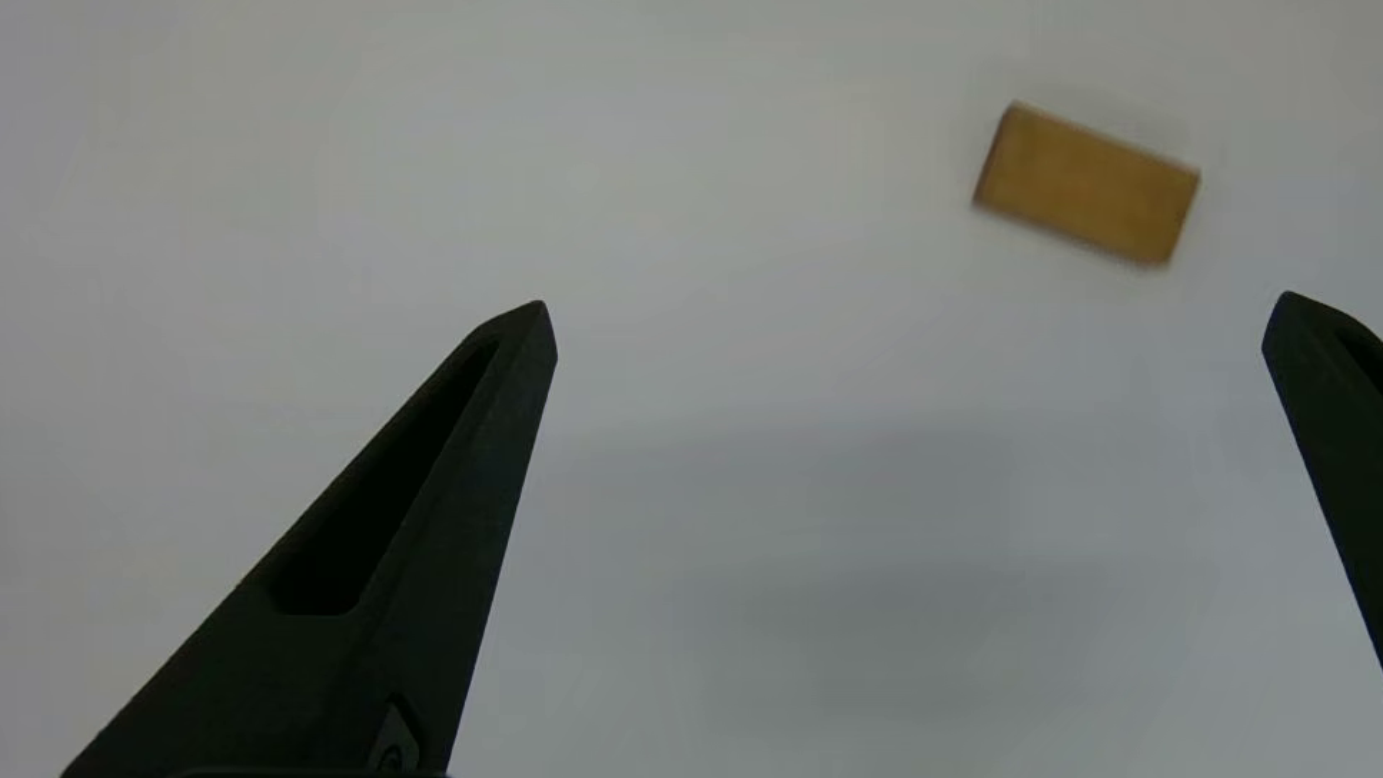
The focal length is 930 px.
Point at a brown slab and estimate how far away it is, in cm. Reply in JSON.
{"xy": [1087, 183], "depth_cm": 30.2}
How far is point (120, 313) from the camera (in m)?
0.32
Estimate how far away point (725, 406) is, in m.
0.32
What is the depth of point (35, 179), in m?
0.32
